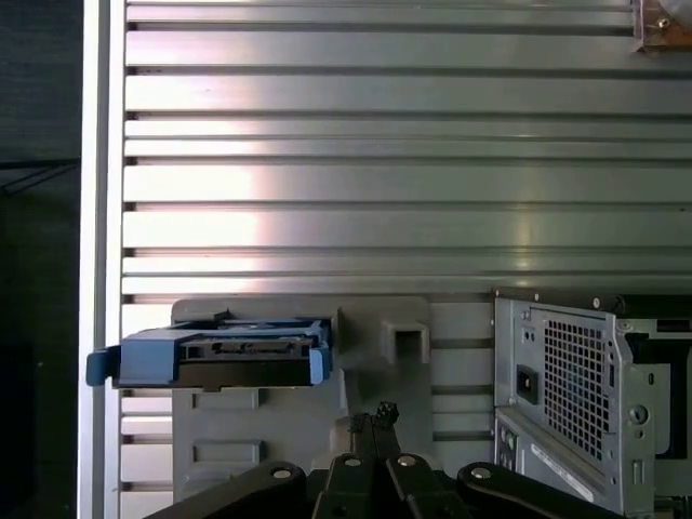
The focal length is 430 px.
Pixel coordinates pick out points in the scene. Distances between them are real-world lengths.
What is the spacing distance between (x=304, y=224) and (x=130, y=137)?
0.170 meters

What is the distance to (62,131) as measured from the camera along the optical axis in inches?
47.22

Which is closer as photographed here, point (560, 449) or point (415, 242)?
point (560, 449)

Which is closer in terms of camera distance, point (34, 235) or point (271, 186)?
point (271, 186)

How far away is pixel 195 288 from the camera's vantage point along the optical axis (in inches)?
14.39

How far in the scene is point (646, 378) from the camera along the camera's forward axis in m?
0.200

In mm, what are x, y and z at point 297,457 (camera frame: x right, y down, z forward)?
(-39, 160, 355)

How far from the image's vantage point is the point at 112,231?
1.200ft

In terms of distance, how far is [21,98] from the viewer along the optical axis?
1.205 meters

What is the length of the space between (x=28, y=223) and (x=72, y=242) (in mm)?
137

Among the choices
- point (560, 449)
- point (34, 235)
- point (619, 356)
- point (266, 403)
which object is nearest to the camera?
point (619, 356)

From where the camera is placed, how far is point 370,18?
37.2 cm

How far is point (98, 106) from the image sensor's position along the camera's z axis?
36.9 cm

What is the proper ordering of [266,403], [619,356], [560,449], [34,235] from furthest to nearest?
[34,235], [266,403], [560,449], [619,356]

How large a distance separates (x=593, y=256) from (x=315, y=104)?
277mm

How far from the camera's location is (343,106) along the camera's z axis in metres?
0.371

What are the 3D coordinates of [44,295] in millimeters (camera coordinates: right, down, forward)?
(-819, 83, 1159)

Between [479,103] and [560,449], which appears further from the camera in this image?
[479,103]

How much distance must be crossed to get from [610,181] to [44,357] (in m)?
1.345

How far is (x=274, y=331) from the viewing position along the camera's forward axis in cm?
25.2

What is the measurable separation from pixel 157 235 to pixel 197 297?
6.4 cm

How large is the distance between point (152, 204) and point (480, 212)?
284 millimetres

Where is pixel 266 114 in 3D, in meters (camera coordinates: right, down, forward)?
(-0.067, -0.131, 0.370)
